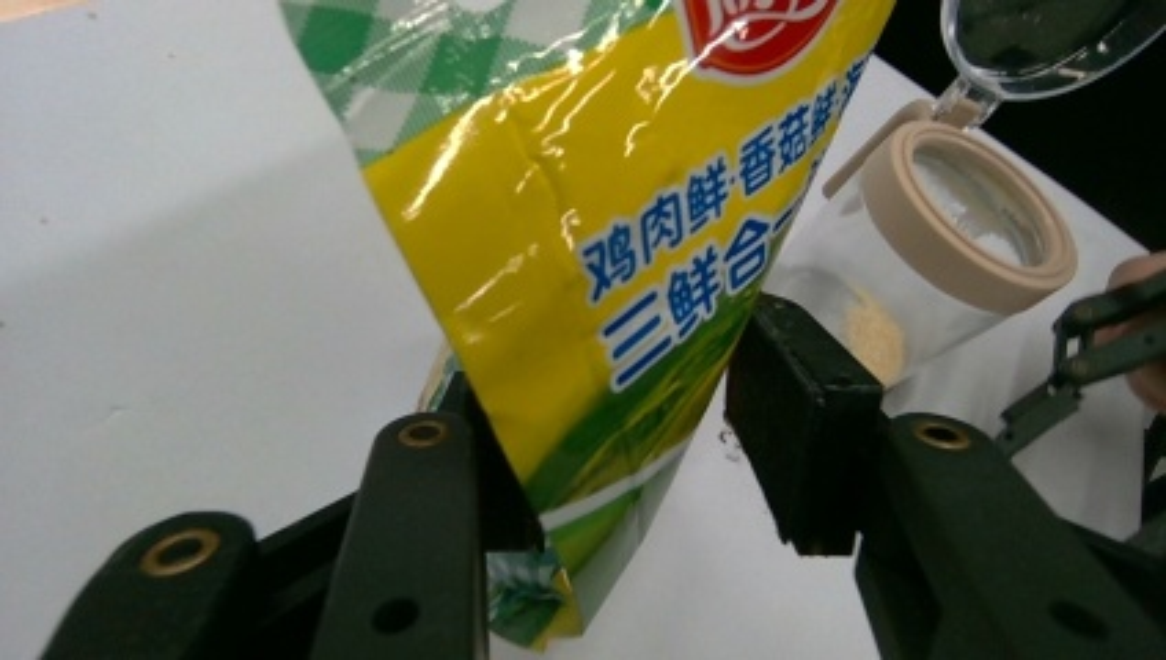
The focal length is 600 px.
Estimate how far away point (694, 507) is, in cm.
21.6
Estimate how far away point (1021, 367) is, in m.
0.319
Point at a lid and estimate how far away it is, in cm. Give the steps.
Location: (917, 182)
Endpoints: (885, 140), (1041, 295)
Apparent size = √((1041 − 885)² + (295 − 140)²) = 220 px
Physical size ≈ 7.4 cm
Depth = focal length × physical size / apparent size = 600 × 7.4 / 220 = 20.2 cm
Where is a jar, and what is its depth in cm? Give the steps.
Location: (933, 251)
Endpoints: (845, 183), (996, 324)
Apparent size = √((996 − 845)² + (324 − 183)²) = 207 px
Physical size ≈ 7.5 cm
Depth = focal length × physical size / apparent size = 600 × 7.5 / 207 = 21.7 cm
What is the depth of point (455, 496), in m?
0.064
